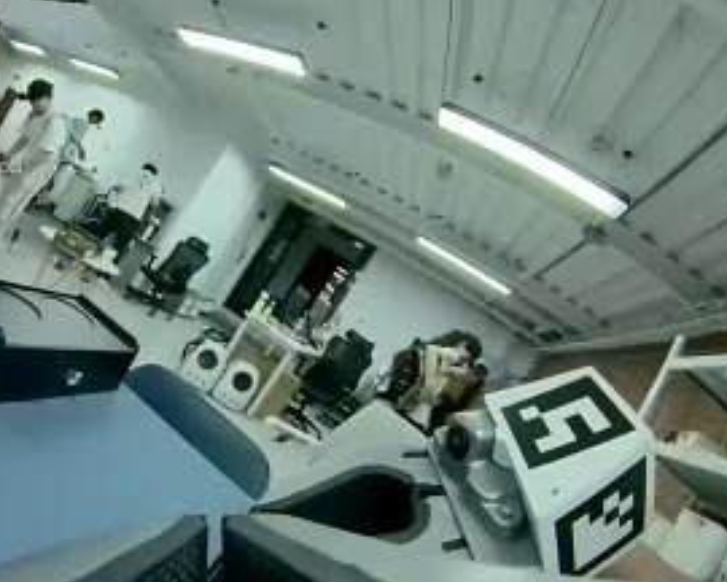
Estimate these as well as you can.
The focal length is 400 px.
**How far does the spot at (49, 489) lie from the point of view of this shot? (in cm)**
approx. 23.9 centimeters

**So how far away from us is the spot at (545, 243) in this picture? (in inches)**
approx. 165.3 inches

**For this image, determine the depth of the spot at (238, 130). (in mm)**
approx. 4300 millimeters

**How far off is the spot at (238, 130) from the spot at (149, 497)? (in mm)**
approx. 4599 millimeters

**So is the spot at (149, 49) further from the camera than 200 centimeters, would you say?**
yes

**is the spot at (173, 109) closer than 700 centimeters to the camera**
yes

